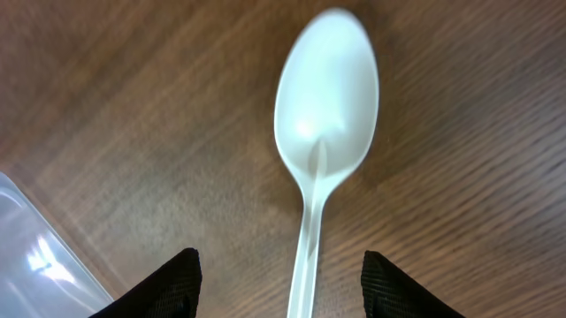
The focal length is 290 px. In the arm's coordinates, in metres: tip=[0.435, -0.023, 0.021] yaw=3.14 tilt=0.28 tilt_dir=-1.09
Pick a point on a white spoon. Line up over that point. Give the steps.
White spoon: at (329, 89)
Spot straight below the gripper: (290, 222)
Error right in the image ≈ 0.015 m
Error up in the image ≈ 0.057 m
Image right, in the arm's axes = (cos(yaw), sin(yaw)) = (cos(3.14), sin(3.14)) = (-1.000, 0.002)
Image up, in the arm's axes = (-sin(yaw), cos(yaw)) = (-0.002, -1.000)
Move = error right * image right + error up * image up = 0.015 * (-1.000, 0.002) + 0.057 * (-0.002, -1.000) = (-0.015, -0.057) m
New position = tip + move = (0.435, -0.023) + (-0.015, -0.057) = (0.420, -0.080) m
Length of the move = sqrt((-0.015)^2 + (-0.057)^2) = 0.059 m
Lined up before the move (within 0.02 m)? 0.059 >= 0.02, so no
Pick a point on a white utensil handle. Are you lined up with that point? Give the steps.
White utensil handle: at (303, 283)
Spot straight below the gripper: (290, 222)
Error right in the image ≈ 0.007 m
Error up in the image ≈ -0.030 m
Image right, in the arm's axes = (cos(yaw), sin(yaw)) = (cos(3.14), sin(3.14)) = (-1.000, 0.002)
Image up, in the arm's axes = (-sin(yaw), cos(yaw)) = (-0.002, -1.000)
Move = error right * image right + error up * image up = 0.007 * (-1.000, 0.002) + (-0.030) * (-0.002, -1.000) = (-0.007, 0.030) m
New position = tip + move = (0.435, -0.023) + (-0.007, 0.030) = (0.428, 0.007) m
Length of the move = sqrt((-0.007)^2 + 0.030^2) = 0.031 m
Lined up (within 0.02 m)? 0.031 >= 0.02, so no
